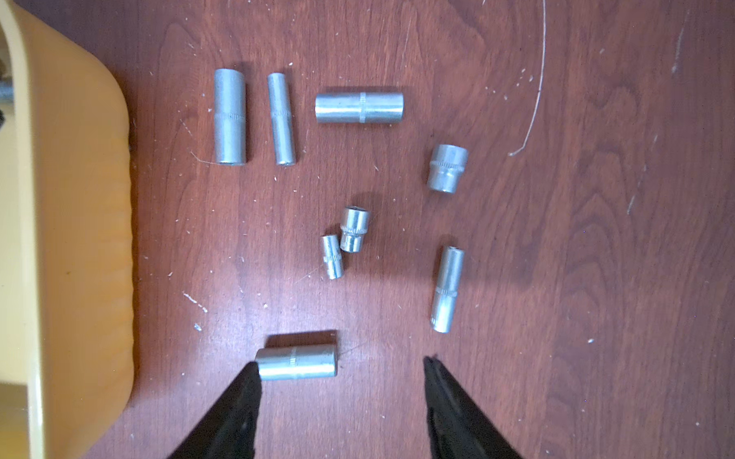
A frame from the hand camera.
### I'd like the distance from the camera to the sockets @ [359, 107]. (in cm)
14.5 centimetres.

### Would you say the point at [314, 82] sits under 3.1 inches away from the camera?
No.

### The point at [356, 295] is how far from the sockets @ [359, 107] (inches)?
3.9 inches.

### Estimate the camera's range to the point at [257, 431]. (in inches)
6.8 inches.

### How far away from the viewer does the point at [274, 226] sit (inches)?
6.4 inches.

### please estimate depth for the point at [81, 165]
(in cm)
11.6 centimetres.

